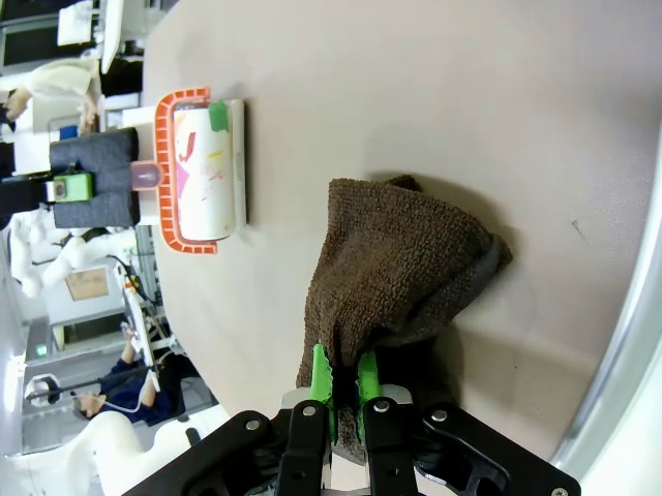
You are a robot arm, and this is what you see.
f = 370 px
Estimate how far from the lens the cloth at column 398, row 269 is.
0.126 m.
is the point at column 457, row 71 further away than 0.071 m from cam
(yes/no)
Yes.
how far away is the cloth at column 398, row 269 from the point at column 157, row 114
0.242 m.
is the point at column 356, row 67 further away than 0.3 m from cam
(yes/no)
No.
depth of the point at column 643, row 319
0.089 m.
